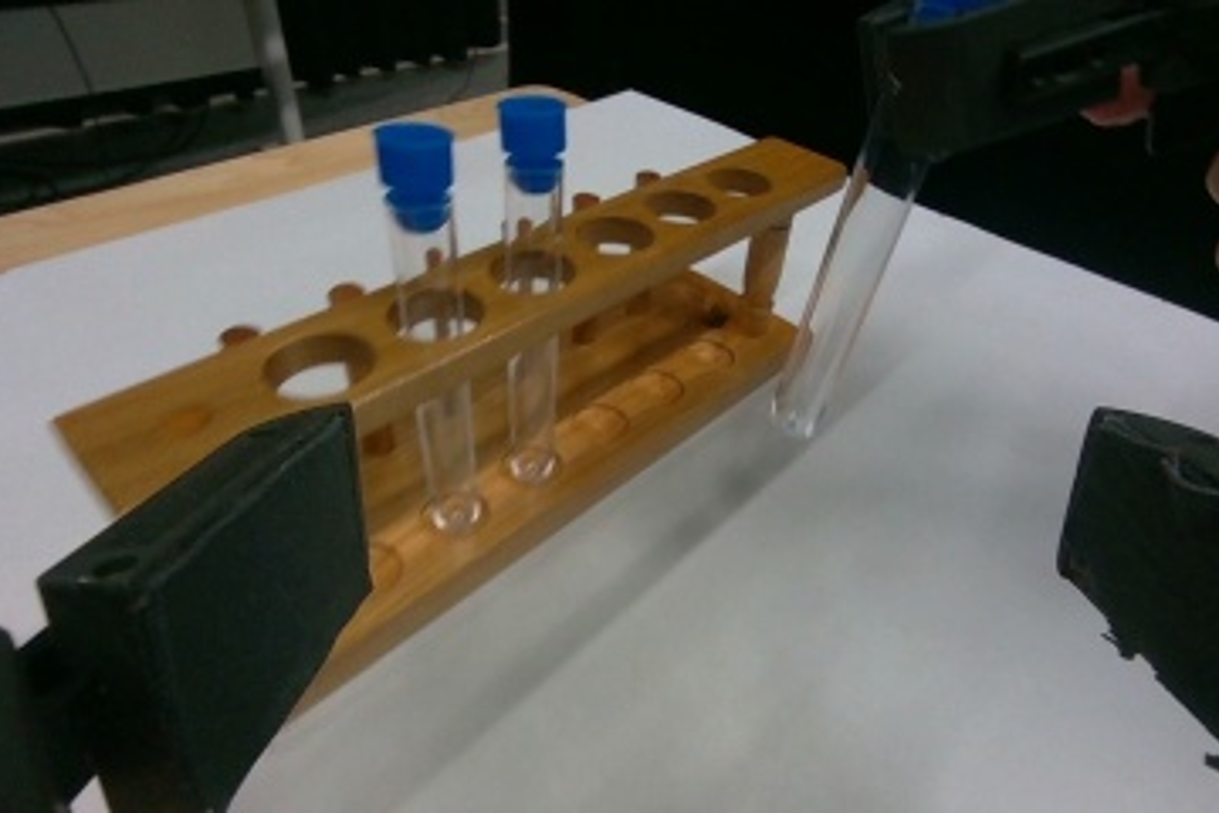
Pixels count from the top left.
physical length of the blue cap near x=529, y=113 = 21 millimetres
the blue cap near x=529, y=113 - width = 14 millimetres
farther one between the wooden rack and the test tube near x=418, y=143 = The wooden rack
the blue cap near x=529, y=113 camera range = 168 millimetres
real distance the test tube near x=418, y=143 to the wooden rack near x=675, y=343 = 158 millimetres
